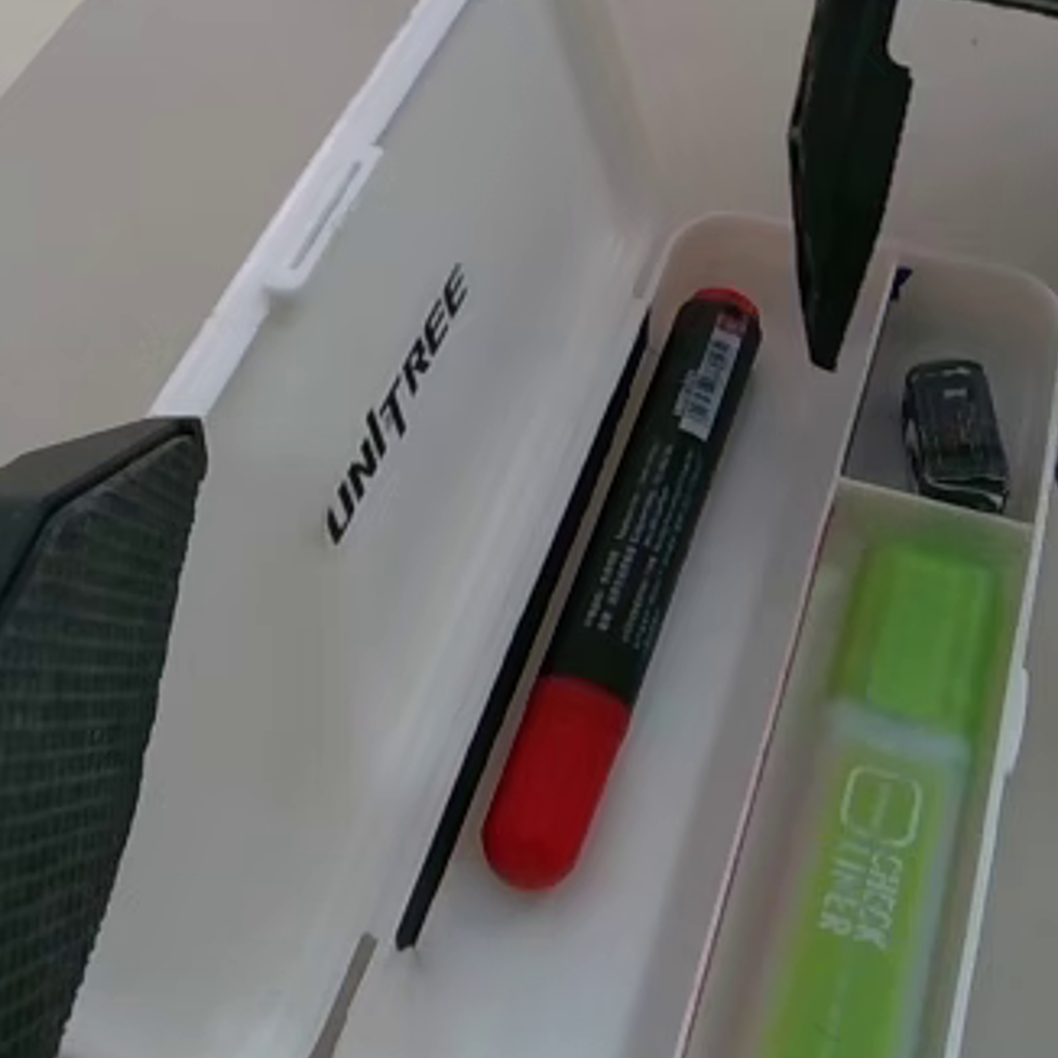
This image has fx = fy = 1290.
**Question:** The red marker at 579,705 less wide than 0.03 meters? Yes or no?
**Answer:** yes

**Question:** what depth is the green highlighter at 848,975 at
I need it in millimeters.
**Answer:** The camera is 195 millimeters from the green highlighter at 848,975.

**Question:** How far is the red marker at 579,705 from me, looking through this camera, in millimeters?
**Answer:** 217 millimeters from the camera.

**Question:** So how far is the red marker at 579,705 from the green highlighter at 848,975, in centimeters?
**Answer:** 6 centimeters

